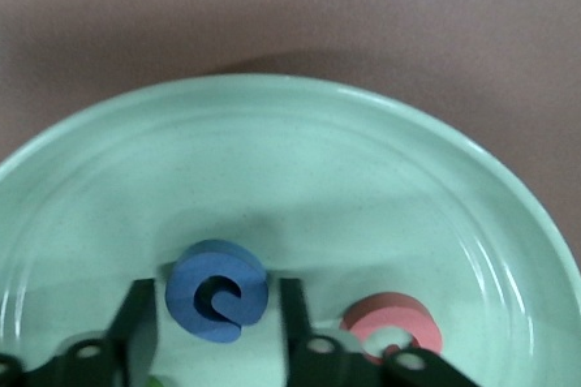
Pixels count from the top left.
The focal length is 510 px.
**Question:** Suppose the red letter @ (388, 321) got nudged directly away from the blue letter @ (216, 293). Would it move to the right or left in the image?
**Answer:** right

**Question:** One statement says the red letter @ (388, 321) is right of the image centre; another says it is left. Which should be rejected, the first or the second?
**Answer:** the second

